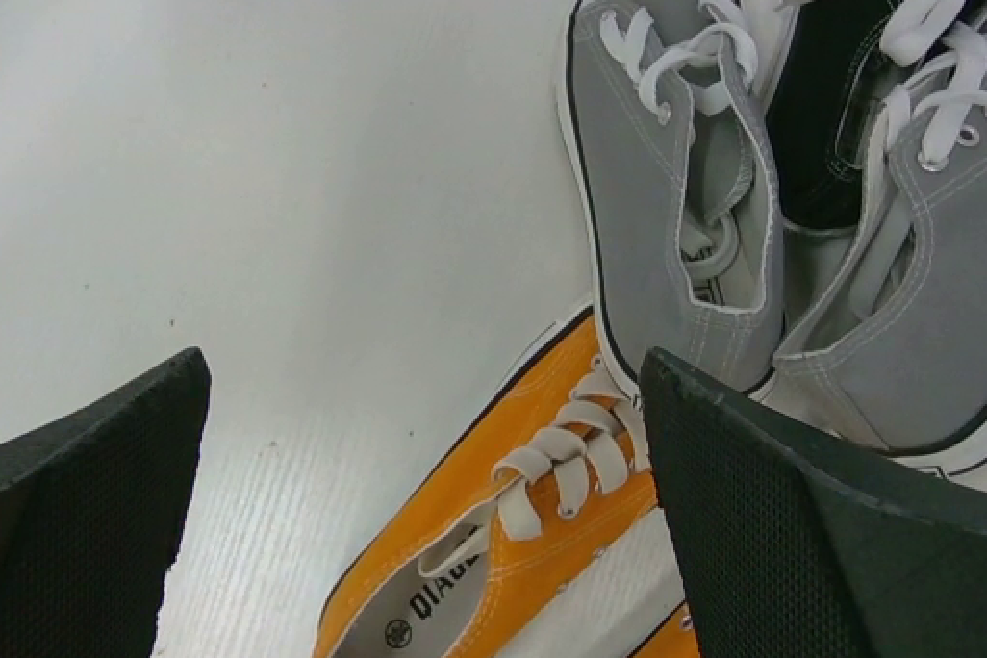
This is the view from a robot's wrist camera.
How big is the sideways gap from the hand to the grey shoe at (660,120), and which way?
right 3.6 inches
how much do we shift the wrist sideways to center the fingers on the orange shoe at (506,520)
right 1.2 inches
How far should I advance the hand so its fingertips are level with the orange shoe at (506,520)?
~0.9 inches
If the end effector travels 11 inches straight along where it's pointed, does it stop short of the grey shoe at (660,120)?
no
